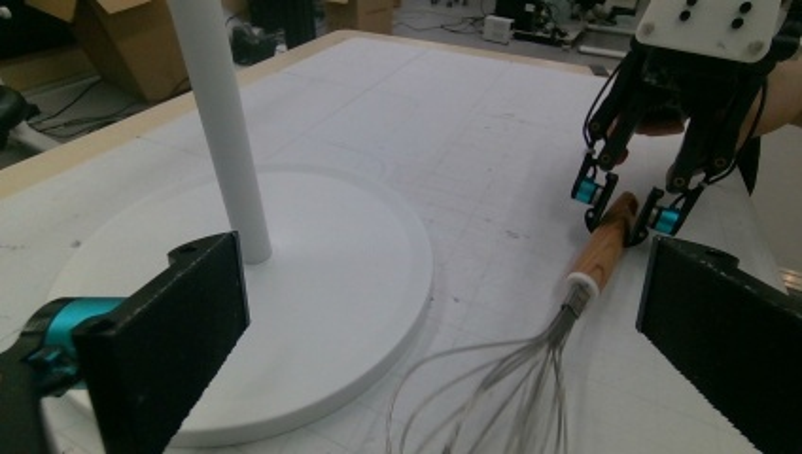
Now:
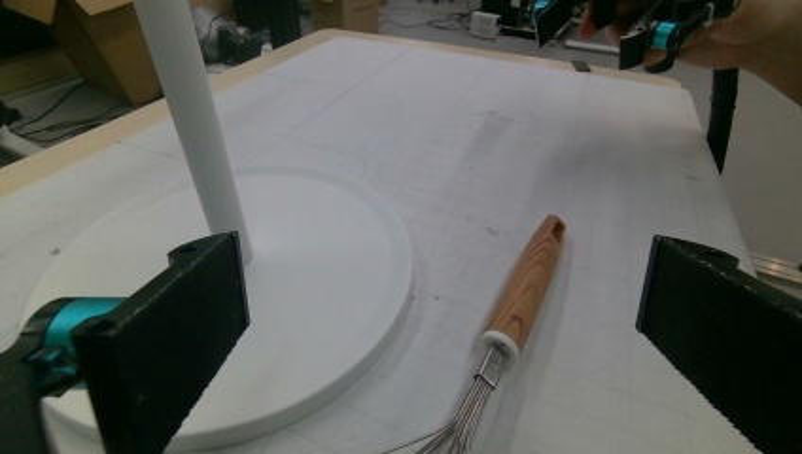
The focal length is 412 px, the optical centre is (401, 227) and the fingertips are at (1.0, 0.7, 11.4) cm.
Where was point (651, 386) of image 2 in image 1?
[679, 396]
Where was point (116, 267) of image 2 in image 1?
[136, 261]
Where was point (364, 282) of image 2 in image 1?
[382, 282]
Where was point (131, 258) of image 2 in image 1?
[151, 252]
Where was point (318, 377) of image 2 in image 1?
[336, 377]
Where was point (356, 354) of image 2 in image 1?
[375, 355]
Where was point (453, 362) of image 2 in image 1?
[472, 364]
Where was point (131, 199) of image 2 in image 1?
[151, 193]
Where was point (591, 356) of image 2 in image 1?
[616, 363]
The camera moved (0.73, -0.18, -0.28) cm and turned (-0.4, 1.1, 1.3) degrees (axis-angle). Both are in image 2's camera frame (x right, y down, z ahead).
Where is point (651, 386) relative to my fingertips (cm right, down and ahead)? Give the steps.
In image 1: (679, 396)
Lens distortion: small
With the camera's turn undone = (679, 396) rotated by (0.4, -1.1, -1.3) degrees = (671, 384)
Disparity in x = 671 - 651 = 20 px
Pixels from centre = 671 - 401 = 270 px
Depth = (focal length * move right - pixels from centre * move ahead) / disparity = (412 * 0.73 - 270 * (-0.28)) / 20 = (300.76 - (-75.6)) / 20 = 376.36 / 20 = 18.8 cm
Right of the camera ≈ 11.5 cm
Down from the camera ≈ 7.4 cm
From the fingertips = (right, down, depth) - fingertips = (11.5, 7.4, 18.8) - (1.0, 0.7, 11.4) = (10.5, 6.7, 7.4) cm
Between the fingers? no
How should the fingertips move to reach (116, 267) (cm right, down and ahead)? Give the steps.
In image 1: (136, 261)
Lens distortion: small
With the camera's turn undone = (136, 261) rotated by (0.4, -1.1, -1.3) degrees = (126, 265)
Disparity in x = 126 - 116 = 10 px
Pixels from centre = 126 - 401 = -275 px
Depth = (focal length * move right - pixels from centre * move ahead) / disparity = (412 * 0.73 - (-275) * (-0.28)) / 10 = (300.76 - 77) / 10 = 223.76 / 10 = 22.4 cm
Right of the camera ≈ -15.7 cm
Down from the camera ≈ 2.2 cm
From the fingertips = (right, down, depth) - fingertips = (-15.7, 2.2, 22.4) - (1.0, 0.7, 11.4) = (-16.7, 1.5, 11.0) cm
Between the fingers? no
